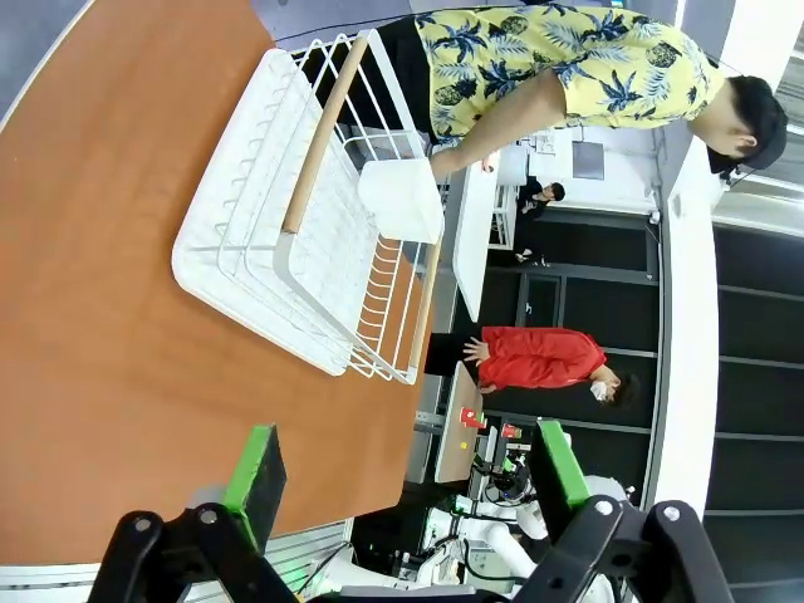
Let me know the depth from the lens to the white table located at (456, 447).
2307 millimeters.

